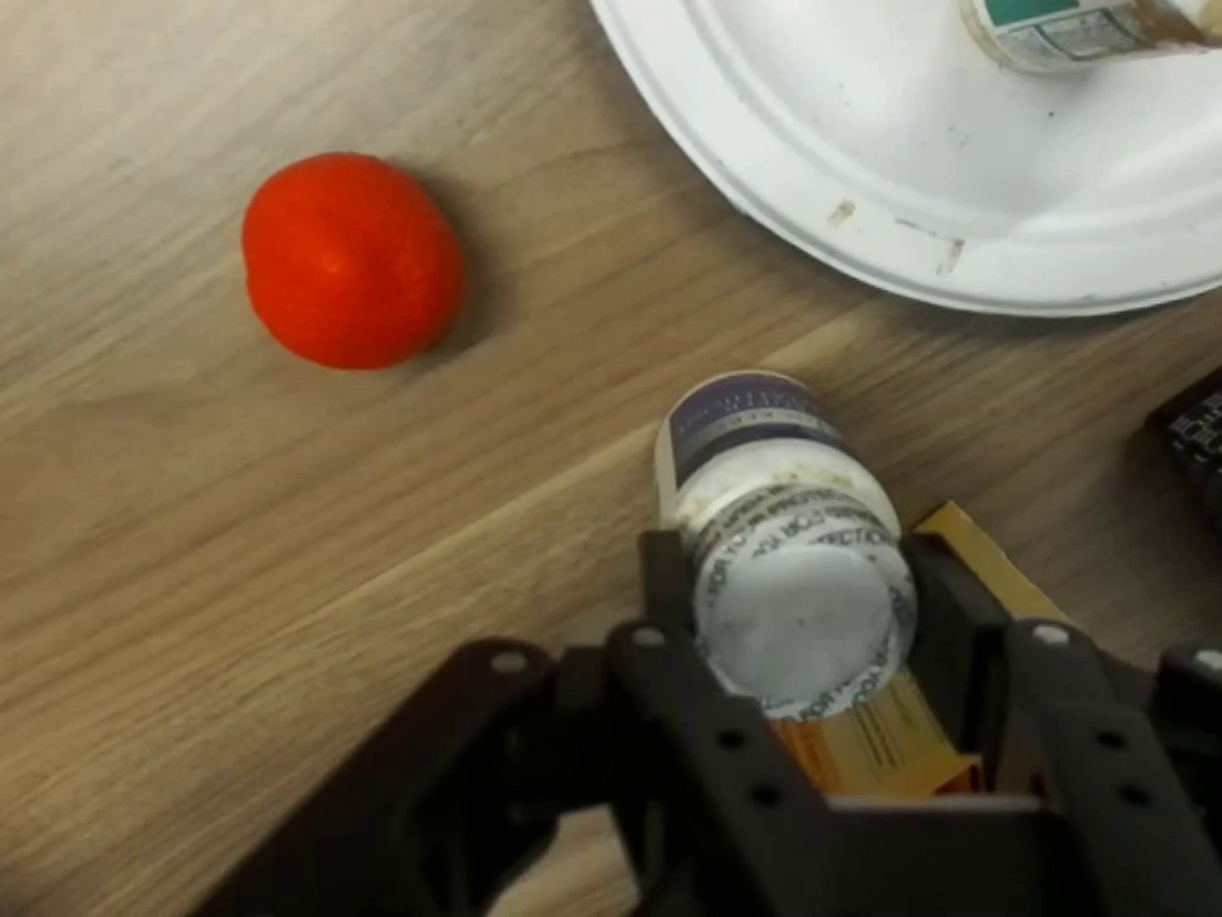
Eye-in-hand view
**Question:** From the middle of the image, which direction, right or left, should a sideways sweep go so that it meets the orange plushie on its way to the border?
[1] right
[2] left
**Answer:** [2]

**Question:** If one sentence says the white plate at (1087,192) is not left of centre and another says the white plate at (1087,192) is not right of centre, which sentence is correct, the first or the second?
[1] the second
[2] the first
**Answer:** [2]

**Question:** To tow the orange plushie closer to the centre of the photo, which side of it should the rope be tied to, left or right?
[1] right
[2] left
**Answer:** [1]

